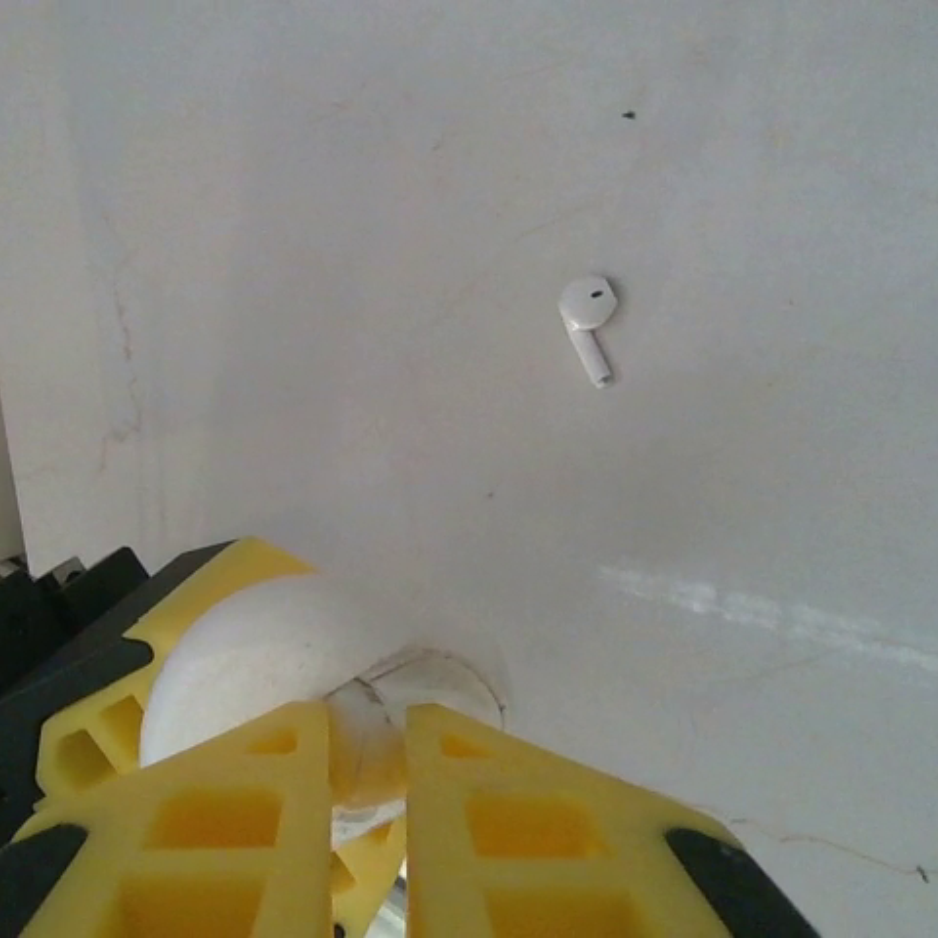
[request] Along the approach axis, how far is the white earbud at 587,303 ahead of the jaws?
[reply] 15.7 centimetres
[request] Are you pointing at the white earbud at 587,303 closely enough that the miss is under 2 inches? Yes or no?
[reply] no
